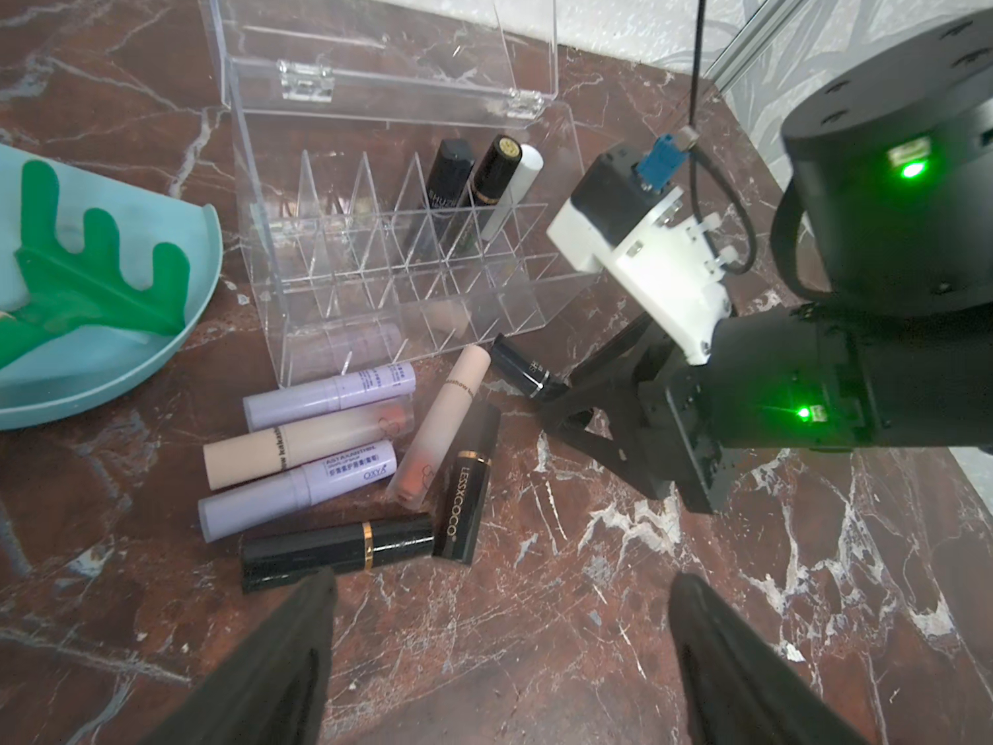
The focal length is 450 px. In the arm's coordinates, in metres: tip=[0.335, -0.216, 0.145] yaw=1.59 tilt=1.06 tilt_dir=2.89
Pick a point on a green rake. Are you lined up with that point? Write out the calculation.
Green rake: pixel (93, 274)
Spot straight below the gripper: (371, 613)
Gap right in the picture ≈ -0.141 m
Gap up in the picture ≈ 0.120 m
Picture right, in the arm's axes = (cos(yaw), sin(yaw)) = (cos(1.59), sin(1.59)) = (-0.019, 1.000)
Picture up, in the arm's axes = (-sin(yaw), cos(yaw)) = (-1.000, -0.019)
Move = gap right × picture right + gap up × picture up = -0.141 × (-0.019, 1.000) + 0.120 × (-1.000, -0.019) = (-0.117, -0.143) m
Goal = tip + move = (0.335, -0.216) + (-0.117, -0.143) = (0.218, -0.359) m
Distance to move = √((-0.117)² + (-0.143)²) = 0.185 m
Lined up (within 0.02 m)? 0.185 ≥ 0.02, so no
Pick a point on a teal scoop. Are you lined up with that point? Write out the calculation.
Teal scoop: pixel (74, 363)
Spot straight below the gripper: (371, 613)
Gap right in the picture ≈ -0.137 m
Gap up in the picture ≈ 0.086 m
Picture right, in the arm's axes = (cos(yaw), sin(yaw)) = (cos(1.59), sin(1.59)) = (-0.019, 1.000)
Picture up, in the arm's axes = (-sin(yaw), cos(yaw)) = (-1.000, -0.019)
Move = gap right × picture right + gap up × picture up = -0.137 × (-0.019, 1.000) + 0.086 × (-1.000, -0.019) = (-0.083, -0.139) m
Goal = tip + move = (0.335, -0.216) + (-0.083, -0.139) = (0.252, -0.355) m
Distance to move = √((-0.083)² + (-0.139)²) = 0.162 m
Lined up (within 0.02 m)? 0.162 ≥ 0.02, so no
